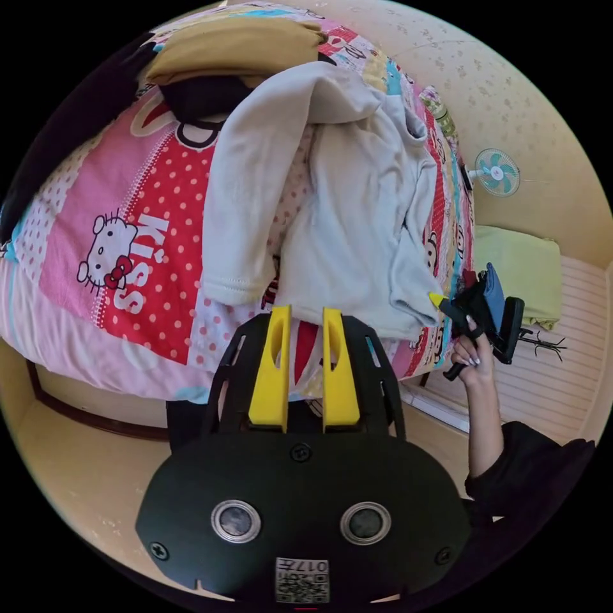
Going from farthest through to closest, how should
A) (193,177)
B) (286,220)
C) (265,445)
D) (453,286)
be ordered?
(453,286)
(286,220)
(193,177)
(265,445)

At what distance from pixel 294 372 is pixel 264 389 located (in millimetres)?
216

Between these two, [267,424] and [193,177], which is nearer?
[267,424]

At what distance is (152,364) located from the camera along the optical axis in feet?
0.540

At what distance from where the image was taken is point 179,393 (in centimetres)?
19.7

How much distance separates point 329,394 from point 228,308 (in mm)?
179

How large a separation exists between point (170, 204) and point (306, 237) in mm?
187

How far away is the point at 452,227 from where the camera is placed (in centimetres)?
66.8

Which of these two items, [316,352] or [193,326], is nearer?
[193,326]

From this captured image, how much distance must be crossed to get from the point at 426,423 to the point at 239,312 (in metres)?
2.082

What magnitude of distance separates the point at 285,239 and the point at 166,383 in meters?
0.252

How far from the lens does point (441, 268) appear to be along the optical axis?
2.008ft

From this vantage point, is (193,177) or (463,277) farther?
(463,277)

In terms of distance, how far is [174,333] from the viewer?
0.169m

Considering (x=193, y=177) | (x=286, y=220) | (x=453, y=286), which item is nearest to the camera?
(x=193, y=177)

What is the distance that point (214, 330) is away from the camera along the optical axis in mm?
199

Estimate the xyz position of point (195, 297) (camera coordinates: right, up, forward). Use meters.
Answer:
(-0.130, 0.017, 0.185)

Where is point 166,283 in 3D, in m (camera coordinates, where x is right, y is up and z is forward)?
(-0.159, 0.033, 0.164)

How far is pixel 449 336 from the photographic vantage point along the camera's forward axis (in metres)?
0.805

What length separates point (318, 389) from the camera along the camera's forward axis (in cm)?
31.9

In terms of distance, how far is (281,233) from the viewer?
0.764ft

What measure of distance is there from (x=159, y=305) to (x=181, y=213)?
0.108 metres

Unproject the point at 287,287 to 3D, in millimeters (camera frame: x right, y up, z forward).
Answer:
(-28, 34, 245)
